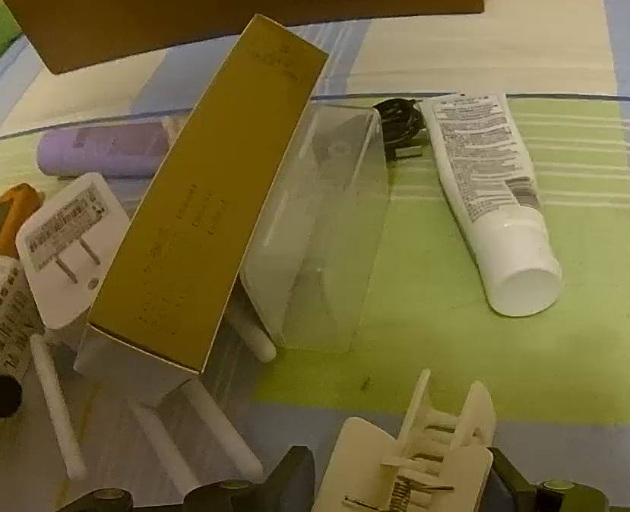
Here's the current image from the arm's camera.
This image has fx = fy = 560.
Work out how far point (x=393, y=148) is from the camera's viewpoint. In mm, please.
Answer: 257 mm.
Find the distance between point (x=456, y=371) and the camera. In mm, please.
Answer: 198 mm.
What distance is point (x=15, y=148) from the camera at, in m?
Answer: 0.381 m.
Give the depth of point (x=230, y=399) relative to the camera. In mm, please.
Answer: 216 mm.
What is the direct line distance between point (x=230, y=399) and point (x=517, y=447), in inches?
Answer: 4.3 in.
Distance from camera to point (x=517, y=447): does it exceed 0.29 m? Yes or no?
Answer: No.
